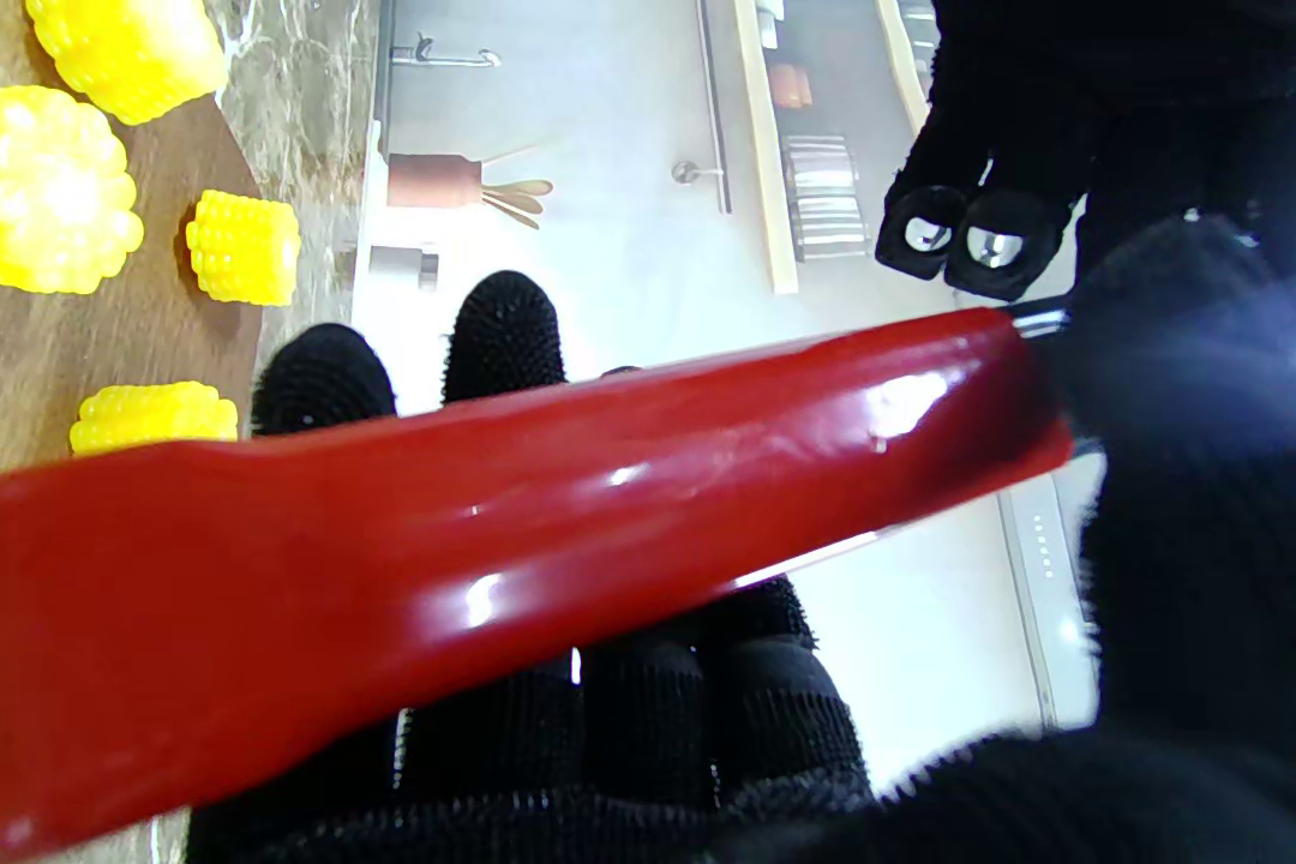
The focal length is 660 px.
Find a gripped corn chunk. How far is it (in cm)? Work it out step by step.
Location: (23, 220)
Edges: (22, 87), (22, 288)
Apparent span = 288 - 87 = 201 px
Actual span ≈ 4.6 cm
Depth = focal length × actual span / apparent span = 660 × 4.6 / 201 = 15.1 cm
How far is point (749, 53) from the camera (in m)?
0.87
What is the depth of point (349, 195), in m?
0.56
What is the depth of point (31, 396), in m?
0.19
